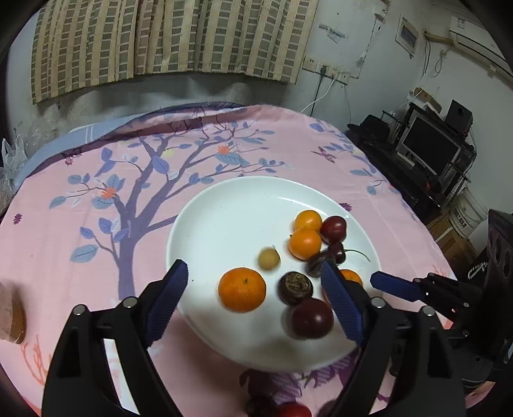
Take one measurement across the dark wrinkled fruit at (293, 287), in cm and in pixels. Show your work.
True size: about 3.5 cm
Opposite edges: (278, 296), (309, 279)
Apparent size = sqrt((309 - 278)^2 + (296 - 279)^2) = 35 px
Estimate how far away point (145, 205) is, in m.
0.244
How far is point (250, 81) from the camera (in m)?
0.838
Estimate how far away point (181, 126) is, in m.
0.423
